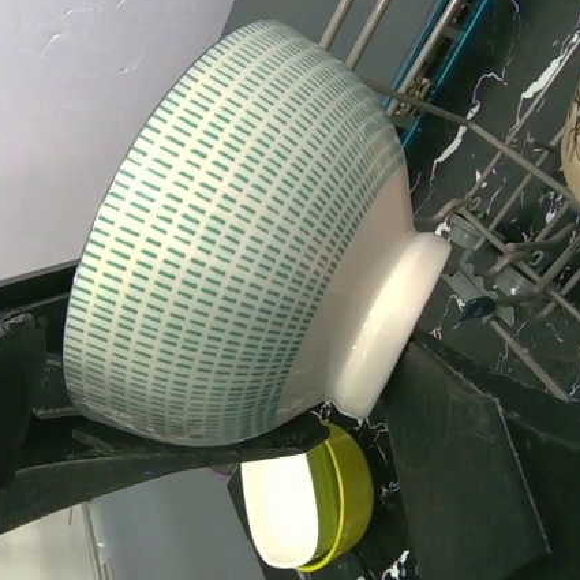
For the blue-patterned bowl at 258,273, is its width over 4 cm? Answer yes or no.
yes
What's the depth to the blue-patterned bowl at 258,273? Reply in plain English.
The z-distance from the camera to the blue-patterned bowl at 258,273 is 10.7 cm.
